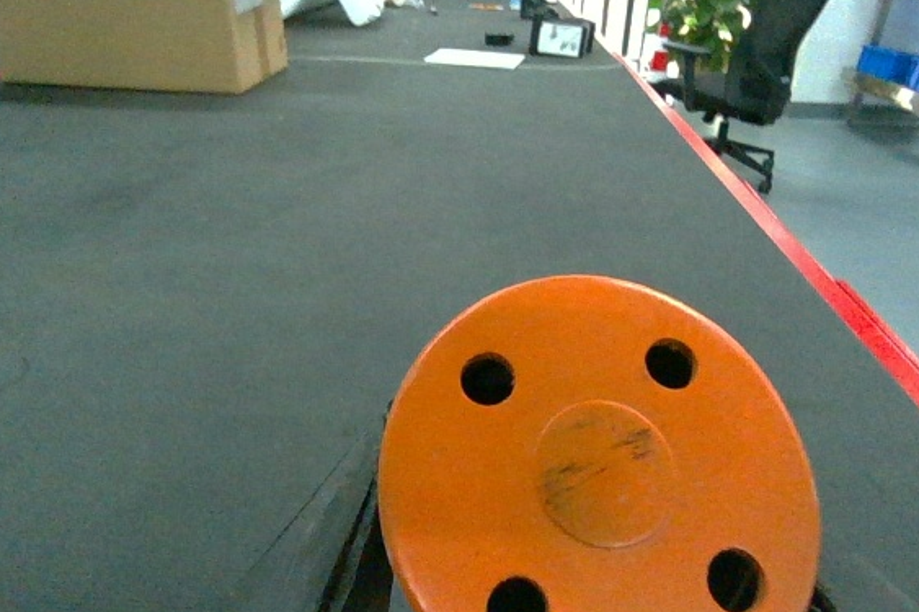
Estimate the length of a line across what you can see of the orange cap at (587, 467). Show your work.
Physical size ≈ 4.5 cm
Opposite edges: (381, 467), (808, 467)
Size in the image = 808 − 381 = 427 px
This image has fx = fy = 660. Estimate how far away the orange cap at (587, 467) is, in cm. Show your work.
Depth = focal length × physical size ÷ size in the image = 660 × 4.5 ÷ 427 = 7.0 cm
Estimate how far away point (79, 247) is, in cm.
64.9
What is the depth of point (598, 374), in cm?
7.1
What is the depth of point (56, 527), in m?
0.354
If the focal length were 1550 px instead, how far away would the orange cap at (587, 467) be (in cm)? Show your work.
Depth = focal length × physical size ÷ size in the image = 1550 × 4.5 ÷ 427 = 16.3 cm
